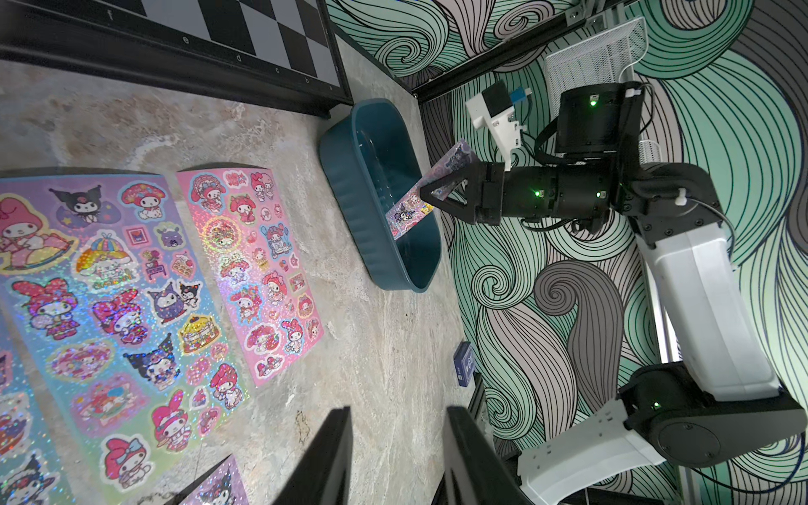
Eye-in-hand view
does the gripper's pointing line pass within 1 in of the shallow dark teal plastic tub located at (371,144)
No.
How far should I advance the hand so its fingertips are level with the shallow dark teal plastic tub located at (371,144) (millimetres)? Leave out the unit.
420
